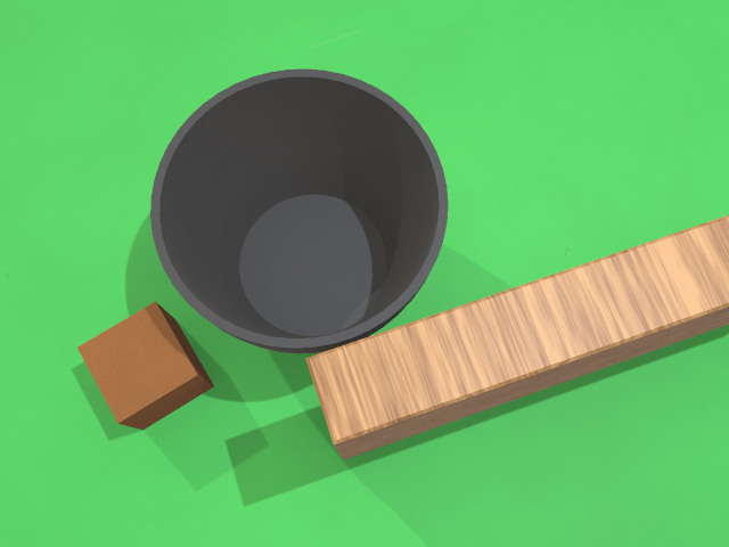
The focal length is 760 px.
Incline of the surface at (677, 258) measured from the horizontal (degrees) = 0
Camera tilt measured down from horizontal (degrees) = 74
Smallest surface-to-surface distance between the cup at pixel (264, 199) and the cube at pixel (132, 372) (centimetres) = 1.6
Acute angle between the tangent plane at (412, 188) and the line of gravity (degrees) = 10
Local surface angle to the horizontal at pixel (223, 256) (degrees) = 73
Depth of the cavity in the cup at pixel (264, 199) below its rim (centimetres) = 6.5
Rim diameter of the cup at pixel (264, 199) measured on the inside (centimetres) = 8.2
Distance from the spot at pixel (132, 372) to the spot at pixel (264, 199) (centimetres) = 8.1
